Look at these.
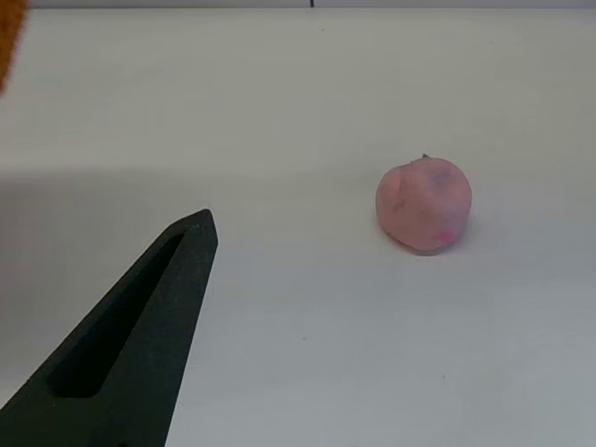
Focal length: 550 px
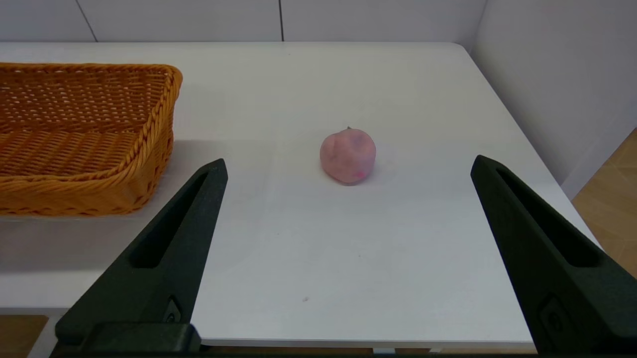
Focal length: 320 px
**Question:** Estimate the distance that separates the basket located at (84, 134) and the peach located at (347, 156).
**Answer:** 37 cm

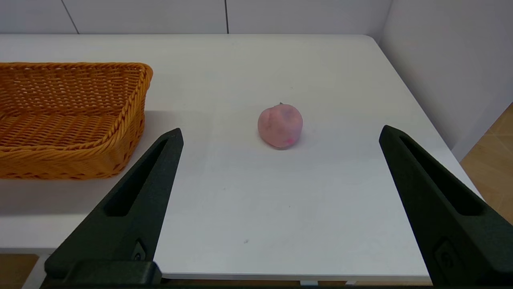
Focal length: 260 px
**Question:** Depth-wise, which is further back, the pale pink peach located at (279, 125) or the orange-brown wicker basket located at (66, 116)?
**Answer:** the orange-brown wicker basket

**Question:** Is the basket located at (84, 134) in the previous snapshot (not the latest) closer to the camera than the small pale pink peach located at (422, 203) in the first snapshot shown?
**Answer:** no

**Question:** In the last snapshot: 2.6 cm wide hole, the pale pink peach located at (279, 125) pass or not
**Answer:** no

